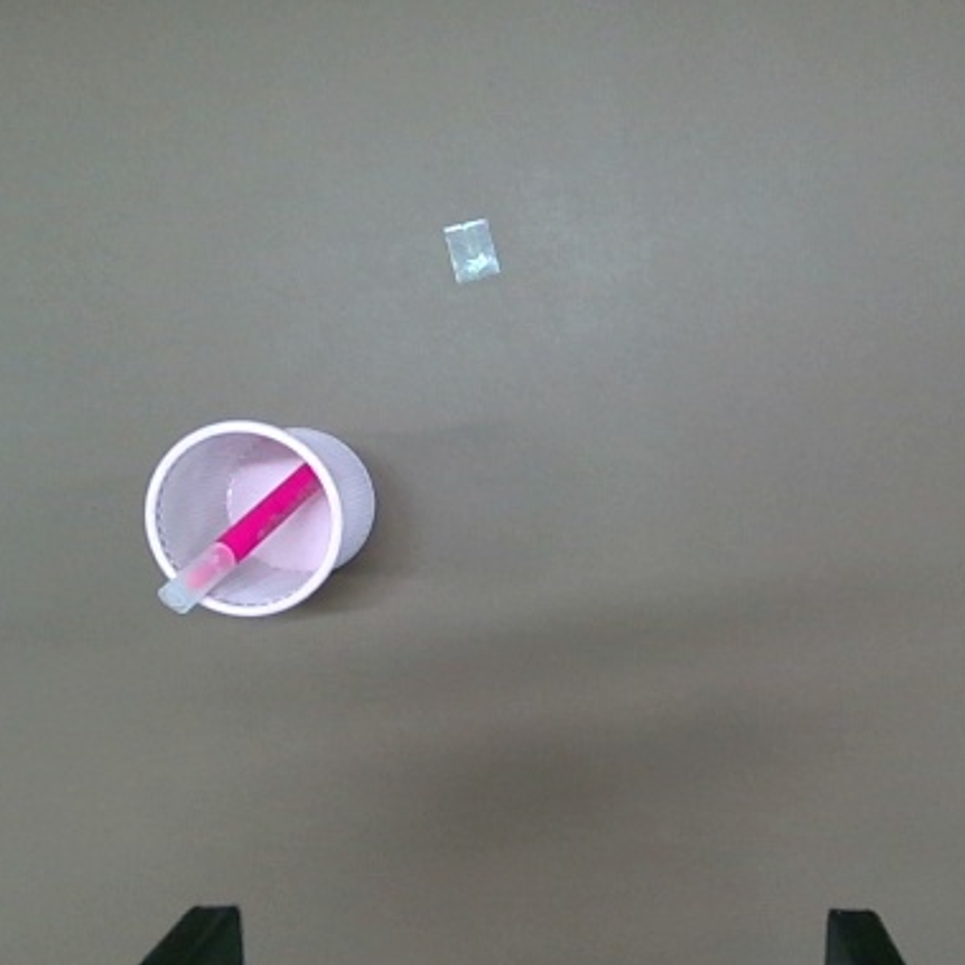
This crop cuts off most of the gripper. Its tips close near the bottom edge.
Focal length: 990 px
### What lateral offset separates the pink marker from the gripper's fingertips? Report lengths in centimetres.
left by 18.2 centimetres

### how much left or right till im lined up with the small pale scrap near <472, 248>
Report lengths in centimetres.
left by 6.0 centimetres

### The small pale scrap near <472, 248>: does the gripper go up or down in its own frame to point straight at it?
up

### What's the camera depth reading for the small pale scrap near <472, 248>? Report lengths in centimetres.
around 52.9 centimetres

